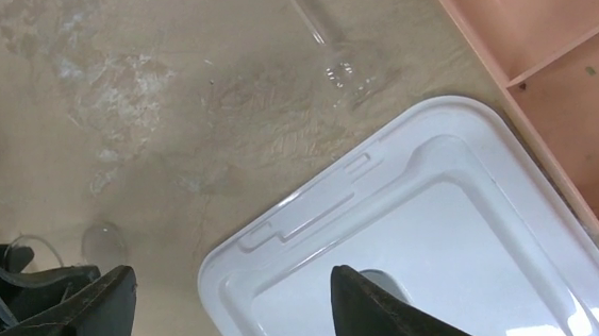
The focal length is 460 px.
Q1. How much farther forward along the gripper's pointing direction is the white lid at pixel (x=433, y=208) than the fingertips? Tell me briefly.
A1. Looks like 8.3 cm.

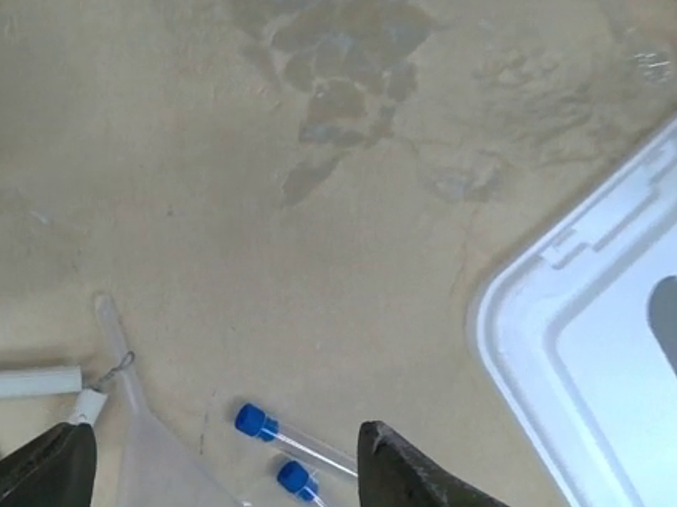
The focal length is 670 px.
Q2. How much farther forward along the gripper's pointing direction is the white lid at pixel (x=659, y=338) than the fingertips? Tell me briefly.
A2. Looks like 15.4 cm.

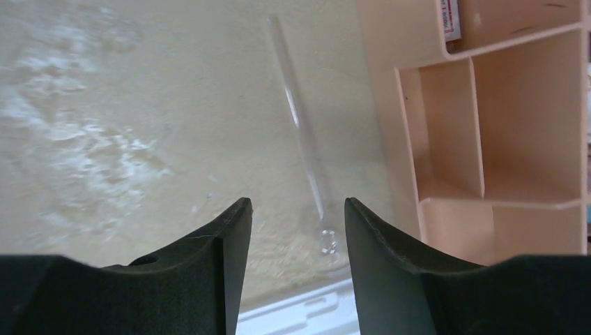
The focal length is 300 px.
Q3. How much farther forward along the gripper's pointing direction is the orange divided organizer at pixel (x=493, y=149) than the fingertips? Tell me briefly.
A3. Looks like 4.5 cm.

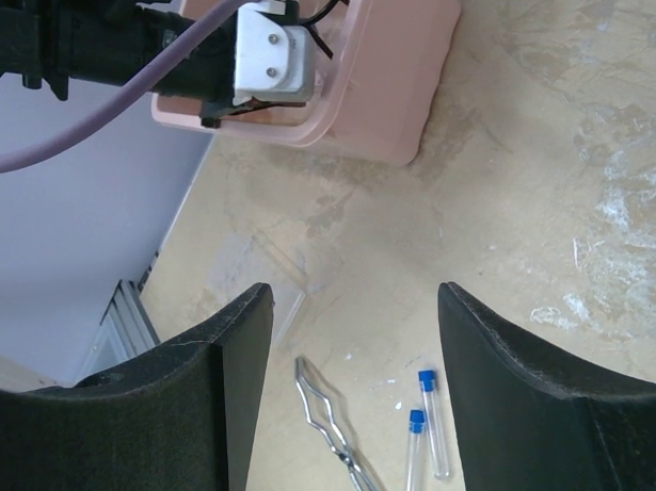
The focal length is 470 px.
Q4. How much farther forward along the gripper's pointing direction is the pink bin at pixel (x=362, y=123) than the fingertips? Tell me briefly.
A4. Looks like 21.2 cm.

